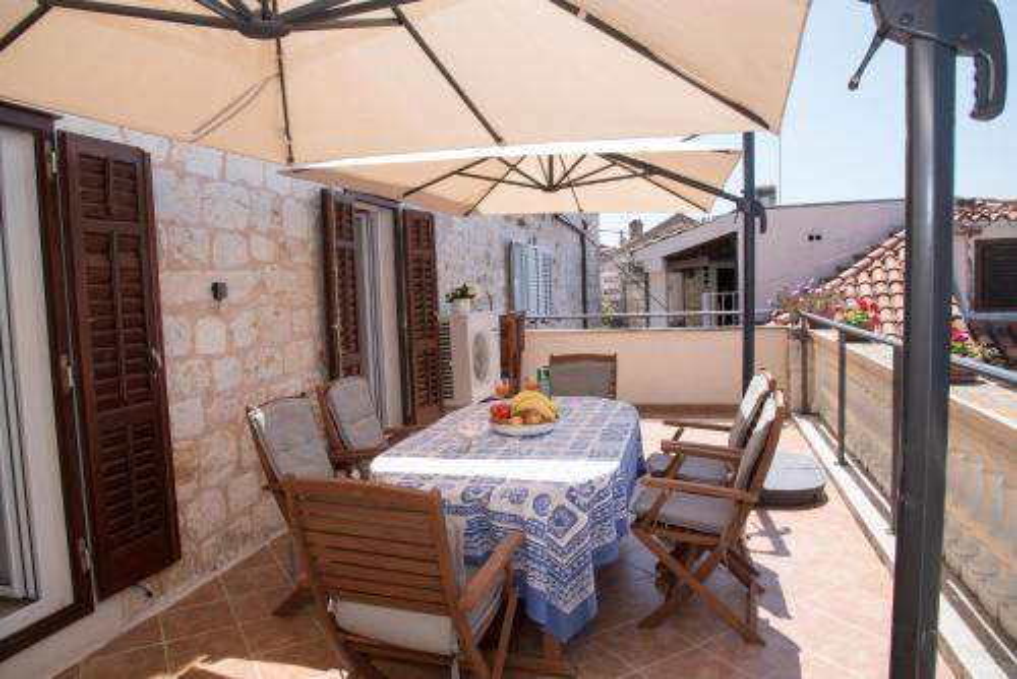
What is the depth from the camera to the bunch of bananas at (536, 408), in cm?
329.5
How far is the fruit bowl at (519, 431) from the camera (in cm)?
319.8
